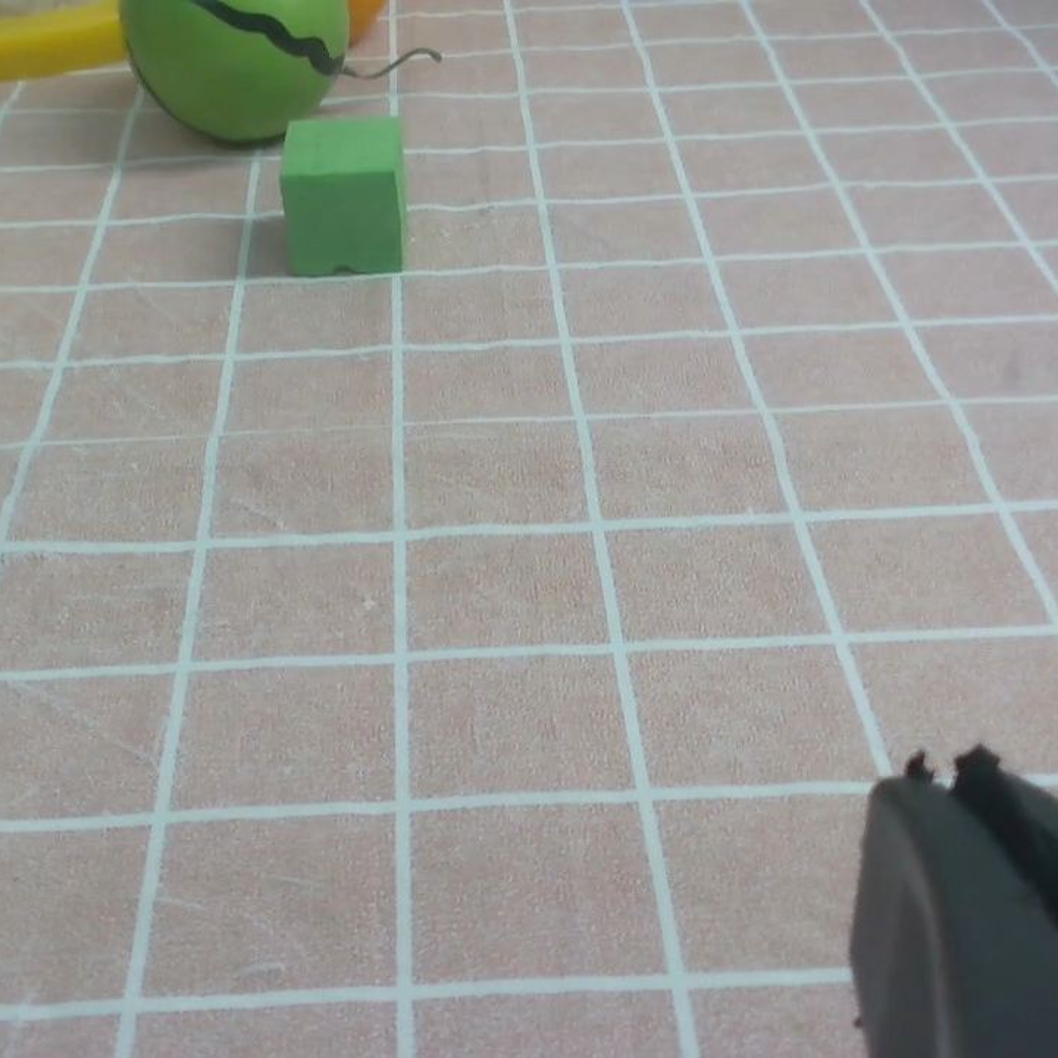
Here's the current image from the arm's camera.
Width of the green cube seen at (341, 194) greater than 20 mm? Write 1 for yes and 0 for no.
1

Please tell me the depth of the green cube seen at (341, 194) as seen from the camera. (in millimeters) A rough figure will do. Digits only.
390

